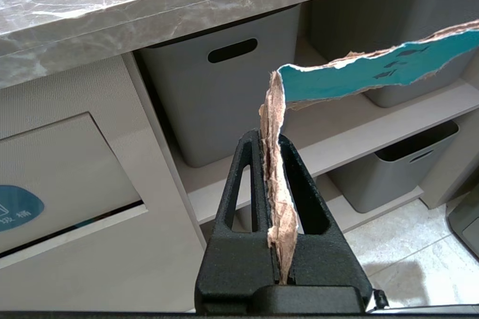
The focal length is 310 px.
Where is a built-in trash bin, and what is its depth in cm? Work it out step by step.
Pixel: (377, 178)
Endpoints: (343, 194), (445, 148)
Apparent size = sqrt((445 - 343)^2 + (194 - 148)^2) = 112 px
Real size ≈ 32.0 cm
Distance = focal length * real size / apparent size = 310 * 32.0 / 112 = 88.6 cm
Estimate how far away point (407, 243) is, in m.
0.979
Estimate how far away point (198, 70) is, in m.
0.465
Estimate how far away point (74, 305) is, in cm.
59.0
